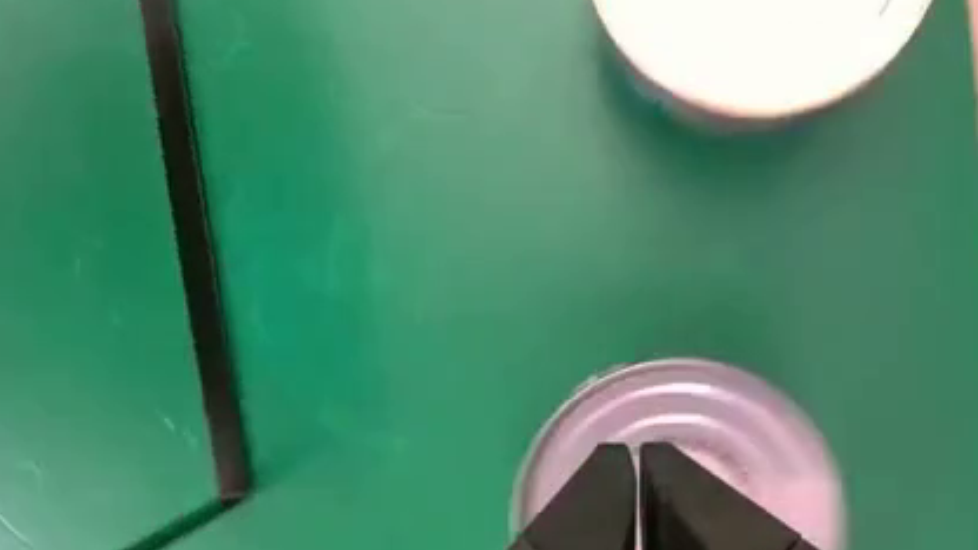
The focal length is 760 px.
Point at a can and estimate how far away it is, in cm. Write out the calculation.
Pixel: (760, 5)
Endpoints: (598, 16), (922, 16)
Apparent span = 922 - 598 = 324 px
True span ~ 7.3 cm
Depth = focal length * true span / apparent span = 760 * 7.3 / 324 = 17.1 cm
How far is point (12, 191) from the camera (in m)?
0.22
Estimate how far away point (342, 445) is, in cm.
22.6
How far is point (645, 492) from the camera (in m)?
0.09
